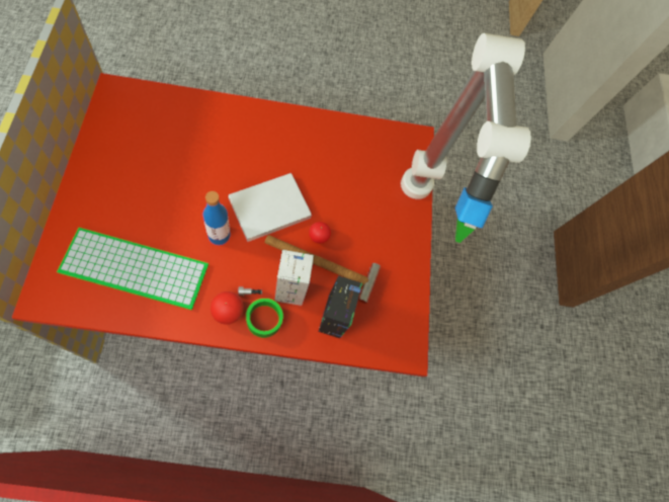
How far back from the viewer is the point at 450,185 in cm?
236.9

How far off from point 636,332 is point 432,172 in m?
1.488

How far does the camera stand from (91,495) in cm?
79.4

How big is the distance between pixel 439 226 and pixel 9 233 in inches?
67.00

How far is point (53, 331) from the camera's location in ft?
4.689

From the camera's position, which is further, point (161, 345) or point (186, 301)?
point (161, 345)

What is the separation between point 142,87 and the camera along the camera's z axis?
1.471m

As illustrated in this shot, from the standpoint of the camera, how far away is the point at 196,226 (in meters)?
1.340

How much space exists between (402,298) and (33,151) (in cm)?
100.5

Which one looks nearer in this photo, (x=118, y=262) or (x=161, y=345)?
(x=118, y=262)

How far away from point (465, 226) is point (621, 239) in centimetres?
116.0

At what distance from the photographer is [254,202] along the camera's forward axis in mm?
1363

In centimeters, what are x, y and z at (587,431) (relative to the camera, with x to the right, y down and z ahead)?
(100.9, 72.0, 205.1)

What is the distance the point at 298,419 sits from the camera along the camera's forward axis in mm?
1901

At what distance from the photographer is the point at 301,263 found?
1133 millimetres

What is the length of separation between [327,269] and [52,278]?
710mm

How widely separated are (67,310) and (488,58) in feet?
3.689

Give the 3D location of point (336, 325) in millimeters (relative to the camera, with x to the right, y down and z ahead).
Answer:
(4, 175, 1175)

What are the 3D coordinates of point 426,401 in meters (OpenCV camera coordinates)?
(0.363, 0.594, 1.998)

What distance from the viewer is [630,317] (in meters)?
2.260
